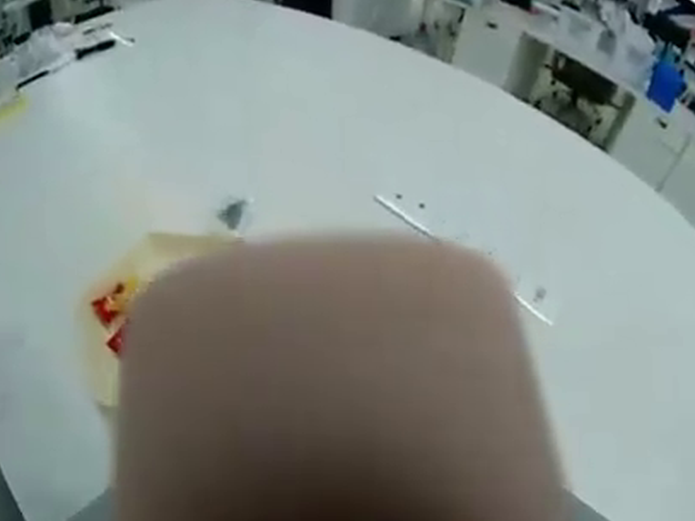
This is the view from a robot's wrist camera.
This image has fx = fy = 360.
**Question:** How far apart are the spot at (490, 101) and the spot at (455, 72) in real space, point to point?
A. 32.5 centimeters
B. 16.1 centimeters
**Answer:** B

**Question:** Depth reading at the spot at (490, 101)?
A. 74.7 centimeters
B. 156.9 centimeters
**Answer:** A

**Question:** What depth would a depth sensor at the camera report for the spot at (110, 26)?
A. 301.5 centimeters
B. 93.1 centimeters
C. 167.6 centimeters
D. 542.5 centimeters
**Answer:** B

